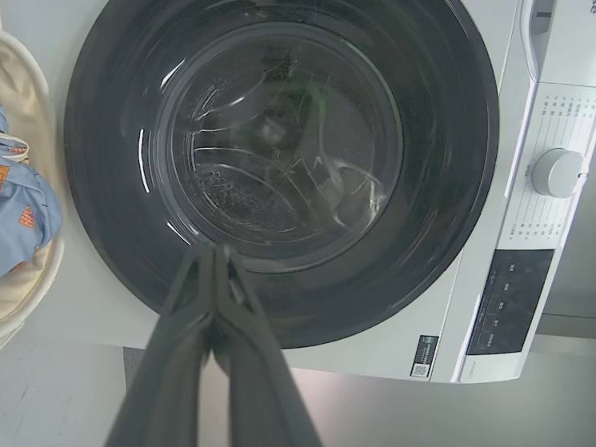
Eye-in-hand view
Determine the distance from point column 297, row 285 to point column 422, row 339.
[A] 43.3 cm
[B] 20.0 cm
[B]
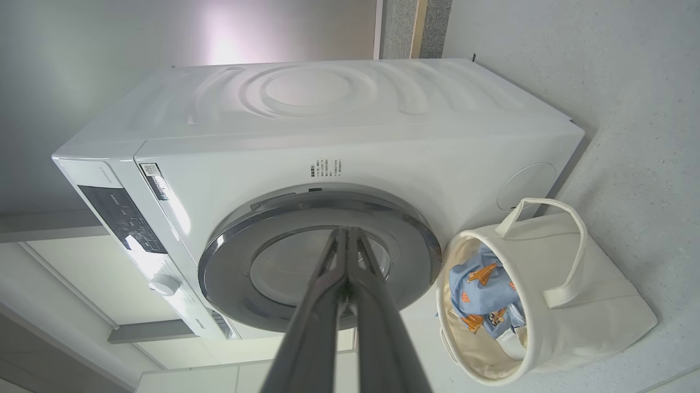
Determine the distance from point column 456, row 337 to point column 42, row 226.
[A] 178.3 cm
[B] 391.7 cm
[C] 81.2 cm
[A]
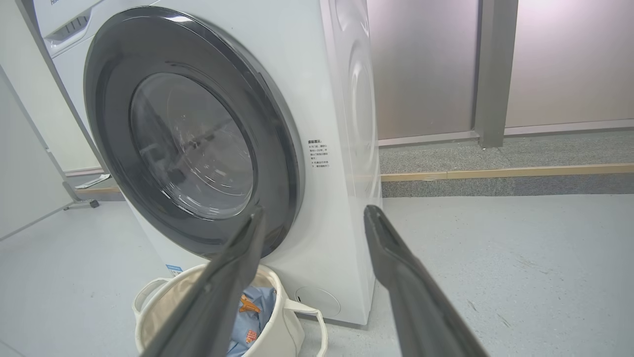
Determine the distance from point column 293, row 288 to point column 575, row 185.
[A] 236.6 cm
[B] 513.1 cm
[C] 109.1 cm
[C]
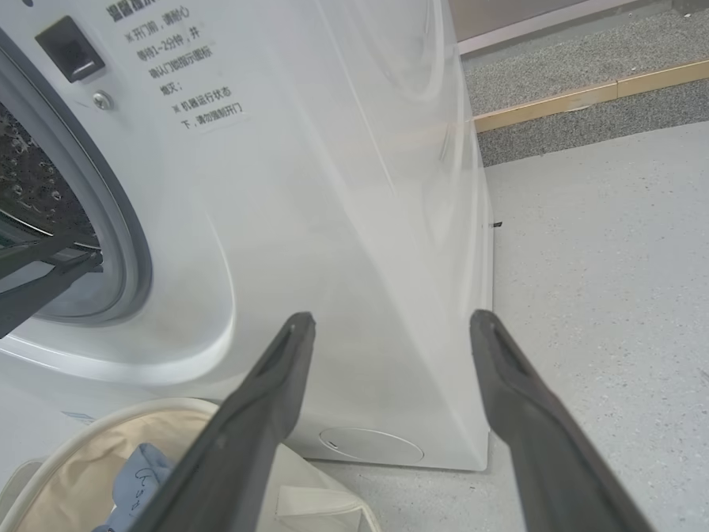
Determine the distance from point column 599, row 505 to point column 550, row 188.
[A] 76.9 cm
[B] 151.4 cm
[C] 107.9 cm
[A]
